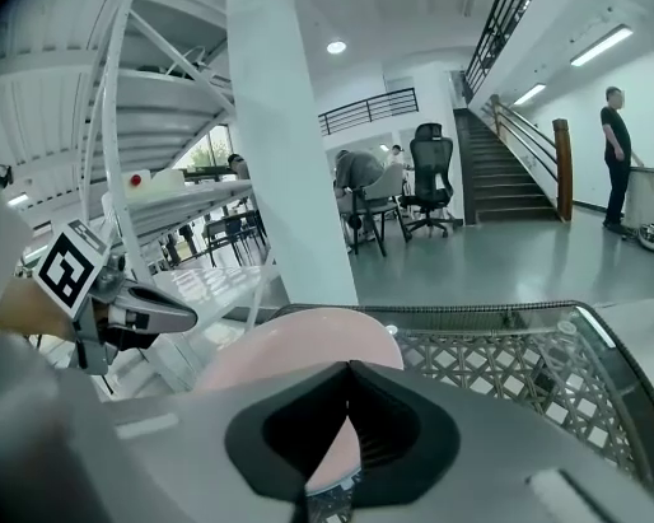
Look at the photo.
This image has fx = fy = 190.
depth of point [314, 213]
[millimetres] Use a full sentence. The z-distance from the camera to point [314, 213] is 683 millimetres.
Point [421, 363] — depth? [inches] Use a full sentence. Along the camera's viewing axis, point [421, 363] is 8.7 inches out.
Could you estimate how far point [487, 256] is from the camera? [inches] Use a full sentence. Point [487, 256] is at a depth of 45.4 inches.
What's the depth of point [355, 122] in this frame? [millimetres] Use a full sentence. The depth of point [355, 122] is 5775 millimetres.
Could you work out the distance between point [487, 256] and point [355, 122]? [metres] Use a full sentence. Measured in 3D, the distance from point [487, 256] to point [355, 122] is 6.579 metres.
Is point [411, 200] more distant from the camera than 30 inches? yes
